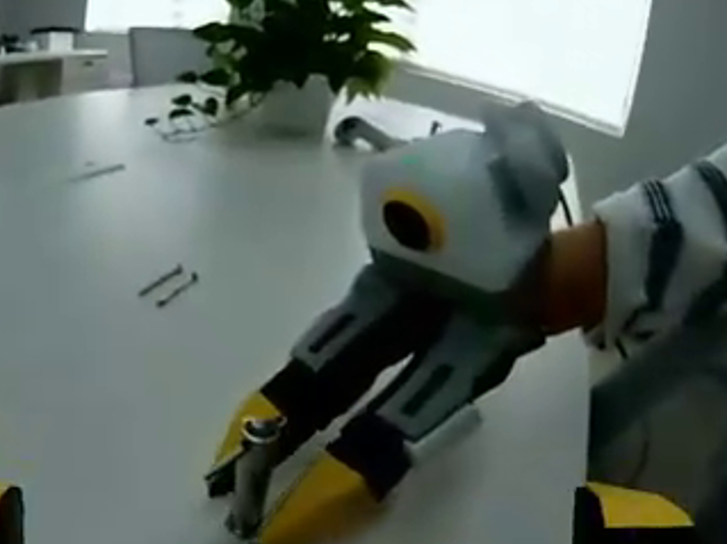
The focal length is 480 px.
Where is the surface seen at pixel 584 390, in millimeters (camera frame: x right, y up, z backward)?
(173, -88, -337)

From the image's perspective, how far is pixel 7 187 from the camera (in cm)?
43.3

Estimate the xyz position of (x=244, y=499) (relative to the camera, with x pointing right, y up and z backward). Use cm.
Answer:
(-4.4, -8.9, -16.8)

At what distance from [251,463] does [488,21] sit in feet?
8.314

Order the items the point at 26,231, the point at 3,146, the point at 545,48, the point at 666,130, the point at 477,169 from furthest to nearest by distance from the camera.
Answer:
the point at 545,48
the point at 666,130
the point at 3,146
the point at 26,231
the point at 477,169

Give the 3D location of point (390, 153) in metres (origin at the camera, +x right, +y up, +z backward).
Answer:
(0.012, 0.047, -0.190)

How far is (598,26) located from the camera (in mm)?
1963

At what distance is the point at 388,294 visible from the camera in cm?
22.5

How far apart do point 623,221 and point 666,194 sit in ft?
0.114

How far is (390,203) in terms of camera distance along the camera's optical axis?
188 mm

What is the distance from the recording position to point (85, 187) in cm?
47.4

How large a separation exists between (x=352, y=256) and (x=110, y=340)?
0.801 feet

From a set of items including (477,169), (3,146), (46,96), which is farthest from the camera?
(46,96)

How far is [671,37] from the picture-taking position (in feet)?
5.864

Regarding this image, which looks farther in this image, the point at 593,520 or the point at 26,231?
the point at 26,231

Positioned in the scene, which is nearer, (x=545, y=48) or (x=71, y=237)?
(x=71, y=237)

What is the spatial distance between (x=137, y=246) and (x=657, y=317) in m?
0.388

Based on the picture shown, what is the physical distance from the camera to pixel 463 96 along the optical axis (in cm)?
233.6

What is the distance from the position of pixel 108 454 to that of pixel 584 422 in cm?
29.6

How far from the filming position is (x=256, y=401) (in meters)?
0.200

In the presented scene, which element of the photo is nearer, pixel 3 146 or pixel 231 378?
pixel 231 378

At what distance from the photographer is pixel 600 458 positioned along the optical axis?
309mm

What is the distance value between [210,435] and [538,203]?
0.187 m
